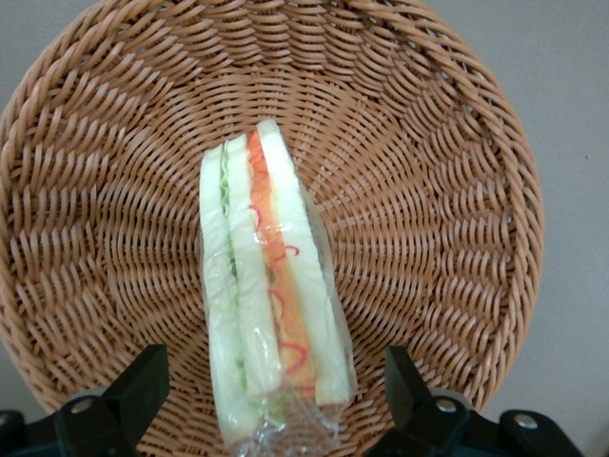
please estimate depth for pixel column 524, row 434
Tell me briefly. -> 0.091 meters from the camera.
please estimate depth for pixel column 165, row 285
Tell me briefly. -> 0.234 meters from the camera.
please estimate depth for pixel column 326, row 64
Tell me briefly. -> 0.213 meters from the camera.
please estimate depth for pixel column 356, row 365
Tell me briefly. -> 0.244 meters from the camera.
